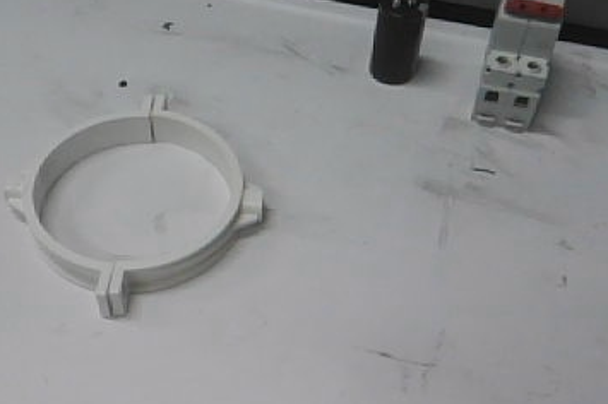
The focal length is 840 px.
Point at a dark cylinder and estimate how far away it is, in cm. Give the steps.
Position in the image: (401, 11)
Edge pixels: (375, 32), (421, 41)
Size in the image = √((421 − 375)² + (41 − 32)²) = 47 px
True size ≈ 2.9 cm
Depth = focal length × true size ÷ size in the image = 840 × 2.9 ÷ 47 = 51.8 cm
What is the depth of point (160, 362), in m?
0.428
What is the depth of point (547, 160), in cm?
51.0
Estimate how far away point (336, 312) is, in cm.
44.6
